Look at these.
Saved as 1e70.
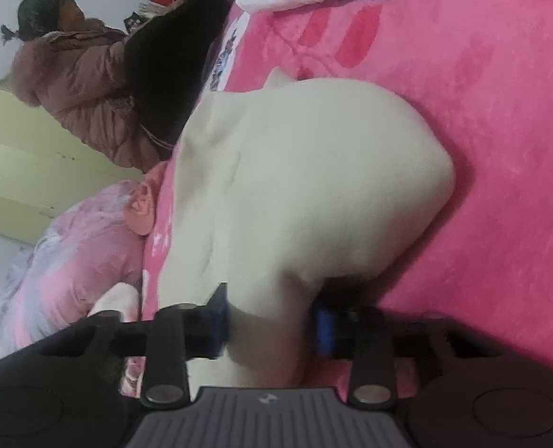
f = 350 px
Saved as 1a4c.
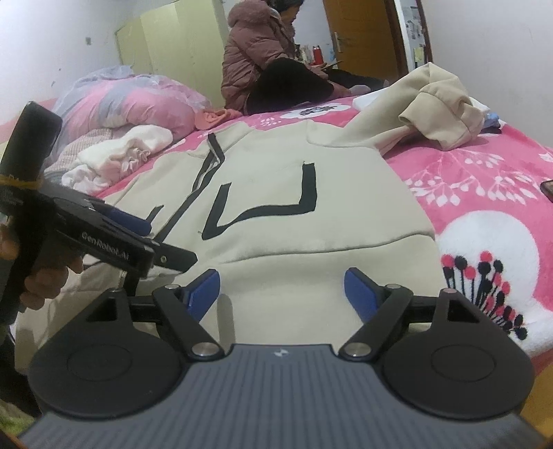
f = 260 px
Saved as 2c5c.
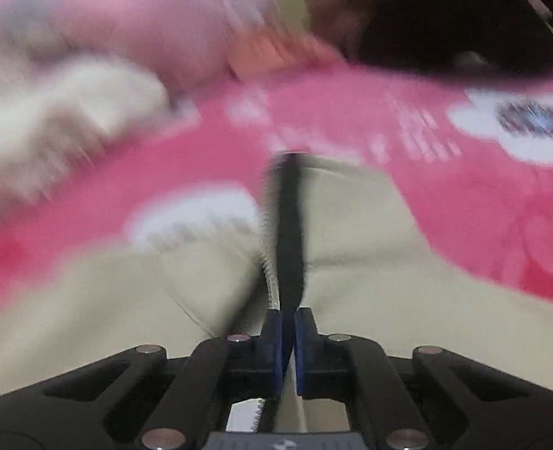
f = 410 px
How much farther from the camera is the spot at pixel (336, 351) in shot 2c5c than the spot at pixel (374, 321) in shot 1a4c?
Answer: 2.5 cm
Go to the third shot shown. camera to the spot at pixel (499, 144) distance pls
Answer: 39.6 cm
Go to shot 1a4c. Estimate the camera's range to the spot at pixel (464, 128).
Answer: 29.4 cm
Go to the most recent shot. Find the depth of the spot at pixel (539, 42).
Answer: 47.6 cm
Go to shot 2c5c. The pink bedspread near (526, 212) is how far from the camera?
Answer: 29.8 cm
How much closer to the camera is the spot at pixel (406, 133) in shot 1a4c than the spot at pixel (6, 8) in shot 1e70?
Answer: 123.2 cm
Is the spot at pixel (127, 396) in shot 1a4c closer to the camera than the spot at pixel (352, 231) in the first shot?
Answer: yes
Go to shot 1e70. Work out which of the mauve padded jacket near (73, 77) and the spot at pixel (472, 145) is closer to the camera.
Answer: the spot at pixel (472, 145)
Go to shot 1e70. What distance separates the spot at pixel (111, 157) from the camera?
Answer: 92.7 cm
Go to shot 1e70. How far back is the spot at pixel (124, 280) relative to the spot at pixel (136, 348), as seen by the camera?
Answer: 69.2 cm
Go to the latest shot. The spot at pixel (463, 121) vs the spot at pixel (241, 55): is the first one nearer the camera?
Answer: yes
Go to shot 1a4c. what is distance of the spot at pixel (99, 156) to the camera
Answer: 61.1 cm
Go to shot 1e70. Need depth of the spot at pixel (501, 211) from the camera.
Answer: 8.8 cm
